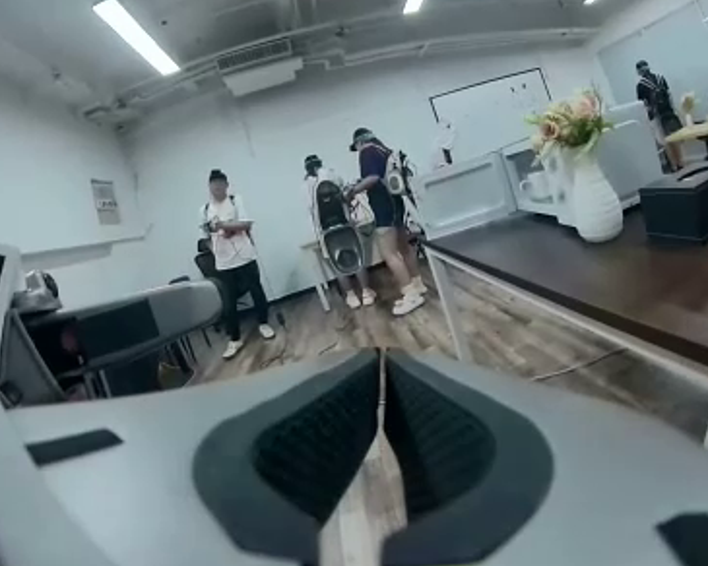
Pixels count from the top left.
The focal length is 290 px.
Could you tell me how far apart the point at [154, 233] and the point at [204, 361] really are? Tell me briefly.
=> Just about 2.15 metres.
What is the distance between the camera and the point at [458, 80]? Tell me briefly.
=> About 3.39 metres from the camera.
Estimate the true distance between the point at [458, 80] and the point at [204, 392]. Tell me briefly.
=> About 4.67 metres.
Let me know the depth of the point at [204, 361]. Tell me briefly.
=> 2.85 metres or so.
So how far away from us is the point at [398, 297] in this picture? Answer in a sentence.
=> That's 2.90 metres.
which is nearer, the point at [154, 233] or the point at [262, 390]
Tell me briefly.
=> The point at [262, 390], by the look of it.
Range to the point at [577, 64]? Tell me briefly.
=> Roughly 3.25 metres.
